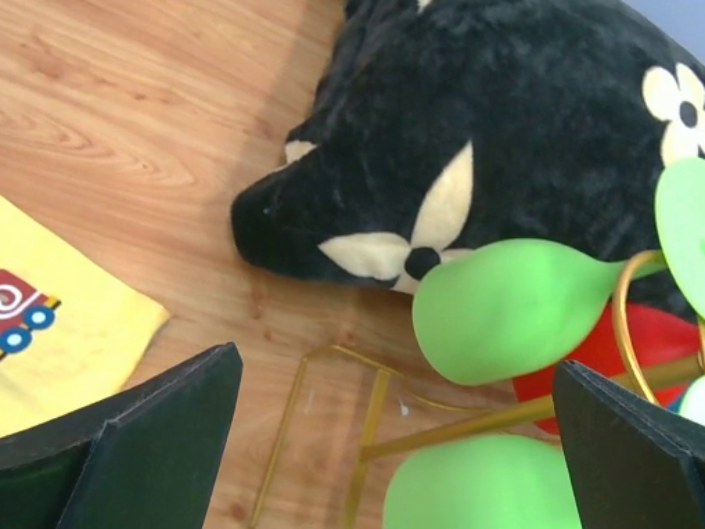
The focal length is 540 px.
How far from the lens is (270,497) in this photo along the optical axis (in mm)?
420

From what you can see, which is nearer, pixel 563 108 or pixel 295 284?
pixel 563 108

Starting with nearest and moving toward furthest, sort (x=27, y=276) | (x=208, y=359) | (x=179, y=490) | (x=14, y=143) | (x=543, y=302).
(x=179, y=490), (x=208, y=359), (x=543, y=302), (x=27, y=276), (x=14, y=143)

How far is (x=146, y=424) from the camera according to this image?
9.7 cm

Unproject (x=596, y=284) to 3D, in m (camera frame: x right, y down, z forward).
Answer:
(0.120, 0.010, 0.258)

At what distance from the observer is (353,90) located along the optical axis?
43.7 cm

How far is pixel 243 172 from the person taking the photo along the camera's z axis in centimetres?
51.9

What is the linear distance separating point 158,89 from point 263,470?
0.35 metres

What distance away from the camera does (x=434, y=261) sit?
0.43 metres

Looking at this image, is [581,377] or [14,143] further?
[14,143]

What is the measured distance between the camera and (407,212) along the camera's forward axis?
1.339 feet

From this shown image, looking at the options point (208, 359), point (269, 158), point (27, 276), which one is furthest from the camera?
point (269, 158)

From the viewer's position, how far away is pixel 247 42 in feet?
1.91

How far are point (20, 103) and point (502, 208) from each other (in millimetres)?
391

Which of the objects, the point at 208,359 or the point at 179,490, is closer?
the point at 179,490

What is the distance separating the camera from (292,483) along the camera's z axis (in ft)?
1.41

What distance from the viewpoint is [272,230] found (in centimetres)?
42.5

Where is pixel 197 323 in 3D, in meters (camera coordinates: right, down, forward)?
(-0.125, 0.048, 0.447)

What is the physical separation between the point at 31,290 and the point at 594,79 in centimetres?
45.1

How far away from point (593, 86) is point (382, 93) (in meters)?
0.17

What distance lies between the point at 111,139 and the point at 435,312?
1.096ft

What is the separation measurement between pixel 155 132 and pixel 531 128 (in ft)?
1.05

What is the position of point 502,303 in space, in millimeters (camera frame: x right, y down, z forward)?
(75, 20, 266)
